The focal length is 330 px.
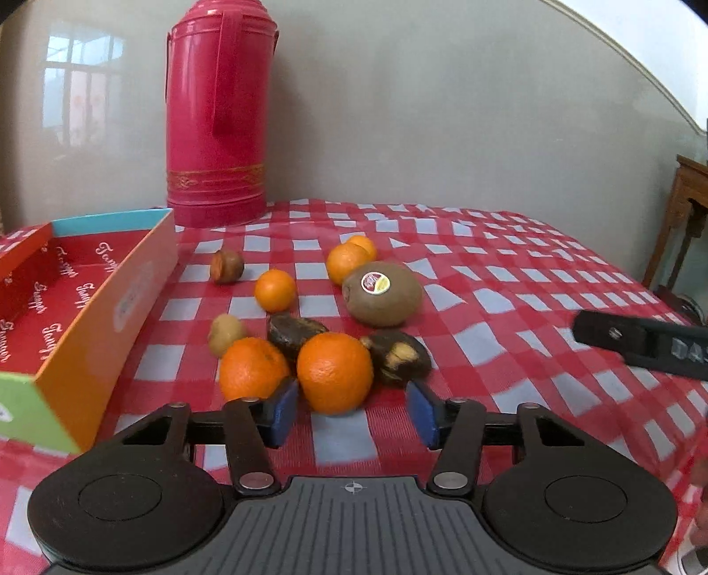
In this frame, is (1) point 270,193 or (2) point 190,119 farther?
(1) point 270,193

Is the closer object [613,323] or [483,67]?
[613,323]

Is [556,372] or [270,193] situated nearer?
[556,372]

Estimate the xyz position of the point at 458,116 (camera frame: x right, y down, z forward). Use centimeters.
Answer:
(19.0, -34.4, 51.0)

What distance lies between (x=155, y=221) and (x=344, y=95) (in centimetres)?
36.9

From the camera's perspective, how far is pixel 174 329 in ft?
0.70

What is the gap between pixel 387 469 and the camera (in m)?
0.14

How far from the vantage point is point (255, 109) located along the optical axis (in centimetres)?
34.9

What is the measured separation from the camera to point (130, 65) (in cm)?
34.0

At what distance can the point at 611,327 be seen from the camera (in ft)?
0.40

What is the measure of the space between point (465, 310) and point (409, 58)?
0.46 m

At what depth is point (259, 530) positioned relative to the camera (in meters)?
0.05

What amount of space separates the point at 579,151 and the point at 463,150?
0.34 metres

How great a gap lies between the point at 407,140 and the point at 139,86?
47.9cm

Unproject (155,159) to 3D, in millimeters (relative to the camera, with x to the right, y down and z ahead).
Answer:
(-333, -245, 442)

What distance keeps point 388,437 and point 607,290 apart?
0.39m

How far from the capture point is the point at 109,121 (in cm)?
38.1

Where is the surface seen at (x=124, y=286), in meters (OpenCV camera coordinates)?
(-0.146, -0.012, 0.174)

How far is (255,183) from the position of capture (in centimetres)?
40.1

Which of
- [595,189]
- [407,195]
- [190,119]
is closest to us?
[190,119]

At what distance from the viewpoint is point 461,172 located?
56.8cm

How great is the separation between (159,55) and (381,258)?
496 mm

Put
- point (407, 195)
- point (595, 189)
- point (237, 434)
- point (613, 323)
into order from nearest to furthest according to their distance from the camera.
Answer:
point (237, 434) → point (613, 323) → point (407, 195) → point (595, 189)
